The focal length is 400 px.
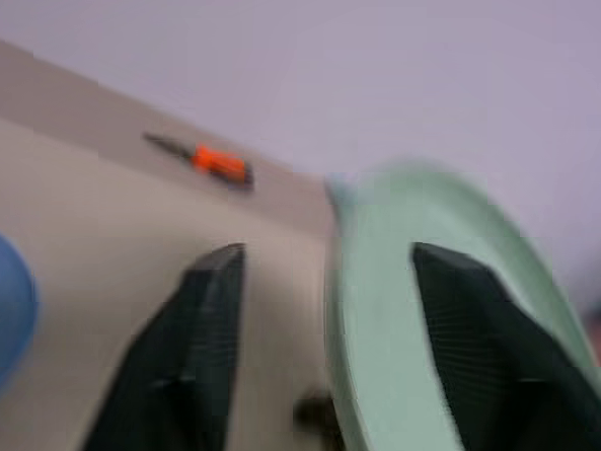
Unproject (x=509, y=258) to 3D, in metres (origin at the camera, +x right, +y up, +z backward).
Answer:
(0.133, -0.021, -0.255)

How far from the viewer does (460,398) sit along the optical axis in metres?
0.078

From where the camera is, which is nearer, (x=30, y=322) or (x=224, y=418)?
(x=224, y=418)

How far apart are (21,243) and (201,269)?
28.1 centimetres

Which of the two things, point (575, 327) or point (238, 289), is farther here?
point (575, 327)

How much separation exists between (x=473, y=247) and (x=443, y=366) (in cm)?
16.9

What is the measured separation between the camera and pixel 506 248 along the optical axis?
253 mm

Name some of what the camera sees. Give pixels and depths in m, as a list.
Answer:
- orange-handled screwdriver [216, 163]: 0.542 m

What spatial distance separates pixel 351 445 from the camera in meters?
0.115

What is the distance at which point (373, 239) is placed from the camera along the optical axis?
175 mm

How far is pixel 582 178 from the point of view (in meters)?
0.831

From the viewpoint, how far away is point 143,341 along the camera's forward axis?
66mm

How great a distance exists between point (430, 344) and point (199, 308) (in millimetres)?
57

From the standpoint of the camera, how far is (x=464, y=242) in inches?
9.16

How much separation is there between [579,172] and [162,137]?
81.2cm

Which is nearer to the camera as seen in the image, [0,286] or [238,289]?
[238,289]

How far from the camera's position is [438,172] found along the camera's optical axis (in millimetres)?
228

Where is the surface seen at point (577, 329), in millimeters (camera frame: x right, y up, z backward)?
(179, -68, -260)
